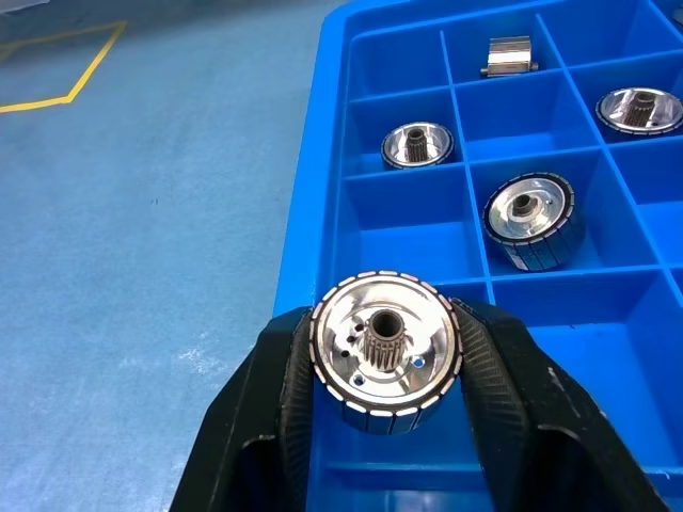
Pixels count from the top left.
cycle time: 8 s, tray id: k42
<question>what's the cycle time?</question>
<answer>8 s</answer>
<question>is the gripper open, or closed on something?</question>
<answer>it's closed around a round metal part with a toothed center.</answer>
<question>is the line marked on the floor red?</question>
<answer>no, the line on the floor is yellow.</answer>
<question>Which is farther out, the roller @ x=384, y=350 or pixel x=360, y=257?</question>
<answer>pixel x=360, y=257</answer>
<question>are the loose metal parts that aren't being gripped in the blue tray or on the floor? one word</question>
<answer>tray</answer>
